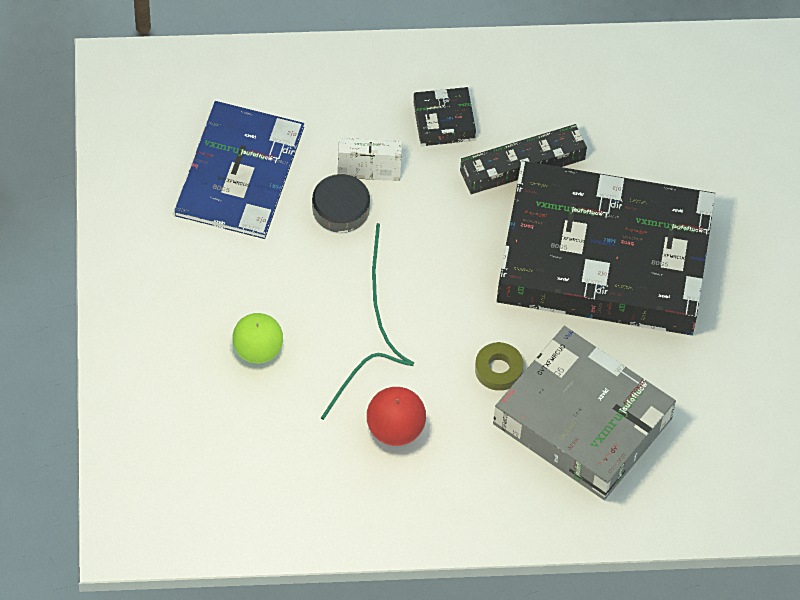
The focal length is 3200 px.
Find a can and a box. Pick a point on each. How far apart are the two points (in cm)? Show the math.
Can: pixel (341, 203), depth ≈ 467.9 cm
Box: pixel (584, 412), depth ≈ 449.2 cm
Gap across the image ≈ 45.6 cm
Depth gap = 467.9 − 449.2 = 18.7 cm
Total distance = √(gap across the image² + depth gap²) = √(45.6² + 18.7²) = 49.3 cm
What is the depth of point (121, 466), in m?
4.49
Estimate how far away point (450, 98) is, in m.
4.78
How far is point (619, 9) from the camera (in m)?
5.88
